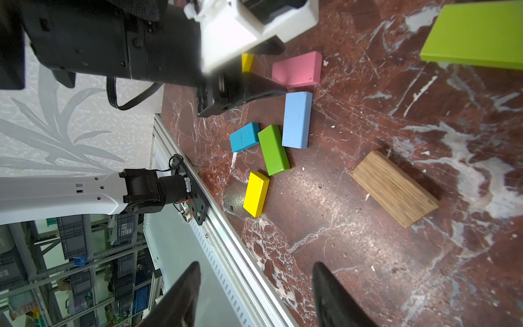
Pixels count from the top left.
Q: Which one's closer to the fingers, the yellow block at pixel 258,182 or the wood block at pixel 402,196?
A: wood block
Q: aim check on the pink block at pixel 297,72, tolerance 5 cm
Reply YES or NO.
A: NO
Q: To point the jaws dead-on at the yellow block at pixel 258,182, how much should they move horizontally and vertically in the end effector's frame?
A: right: 0.3 cm / down: 5.5 cm
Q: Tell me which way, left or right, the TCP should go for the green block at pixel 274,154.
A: right
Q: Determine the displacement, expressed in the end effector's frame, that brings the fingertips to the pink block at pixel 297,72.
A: right: 4.6 cm / up: 8.2 cm / forward: 17.1 cm
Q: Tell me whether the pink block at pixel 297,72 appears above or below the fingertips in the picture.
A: above
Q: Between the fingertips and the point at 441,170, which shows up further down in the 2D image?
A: the fingertips
